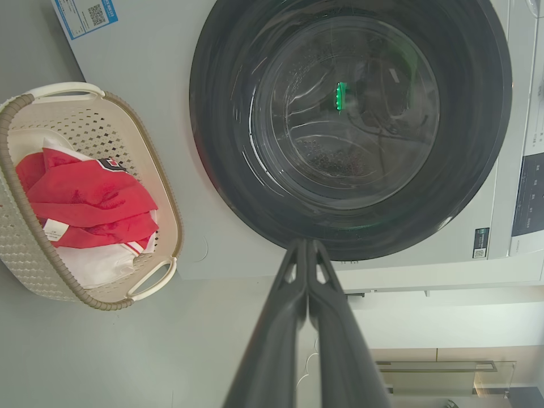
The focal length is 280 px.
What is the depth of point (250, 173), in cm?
45.2
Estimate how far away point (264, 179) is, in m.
0.463
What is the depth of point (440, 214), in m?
0.421
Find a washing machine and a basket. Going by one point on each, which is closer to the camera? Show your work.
Washing machine: pixel (362, 122), depth ≈ 44.6 cm
Basket: pixel (90, 118), depth ≈ 39.9 cm
Comparison: 39.9 < 44.6
Answer: basket
